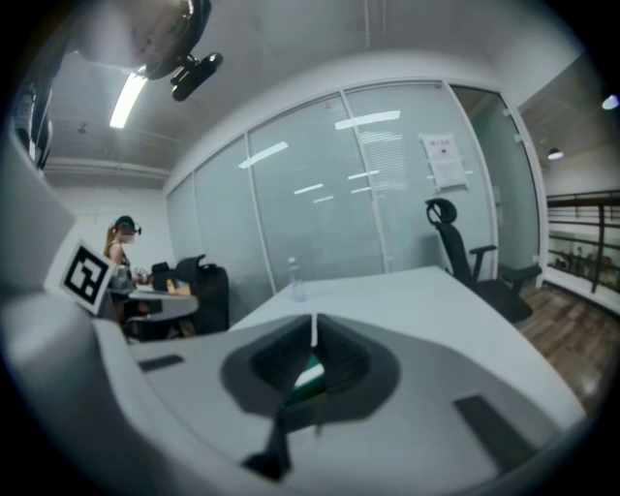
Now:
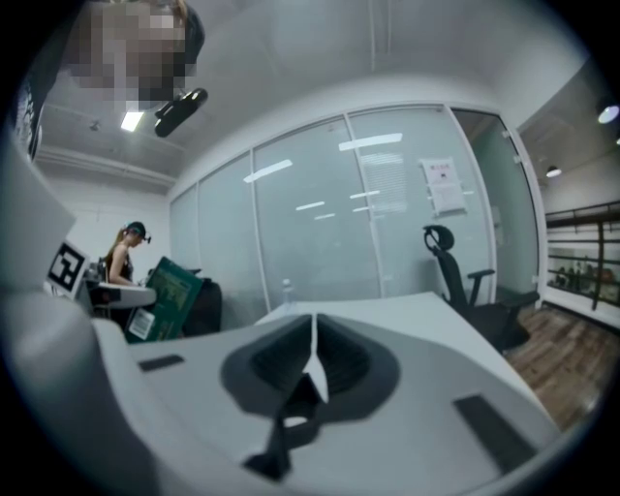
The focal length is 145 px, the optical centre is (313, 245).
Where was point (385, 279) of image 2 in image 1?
[388, 258]
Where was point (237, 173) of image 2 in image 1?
[233, 159]
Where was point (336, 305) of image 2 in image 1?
[342, 283]
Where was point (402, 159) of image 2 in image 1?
[401, 136]
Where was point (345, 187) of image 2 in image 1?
[344, 167]
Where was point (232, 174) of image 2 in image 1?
[228, 160]
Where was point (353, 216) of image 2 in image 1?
[354, 197]
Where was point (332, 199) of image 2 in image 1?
[332, 180]
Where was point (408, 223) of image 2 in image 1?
[409, 200]
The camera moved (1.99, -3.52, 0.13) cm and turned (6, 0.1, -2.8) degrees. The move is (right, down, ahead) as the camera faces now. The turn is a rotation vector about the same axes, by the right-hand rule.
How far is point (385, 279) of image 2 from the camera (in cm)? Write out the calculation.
In image 1: (388, 258)
Lens distortion: small
With the camera's turn undone = (388, 258) rotated by (-6, -0.1, 2.8) degrees = (388, 277)
Shift in x = 388 - 385 = 3 px, too small to triangulate
Estimated depth: about 107.8 cm
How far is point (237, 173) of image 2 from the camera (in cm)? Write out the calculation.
In image 1: (233, 159)
Lens distortion: too large to triangulate
Estimated depth: about 154.2 cm
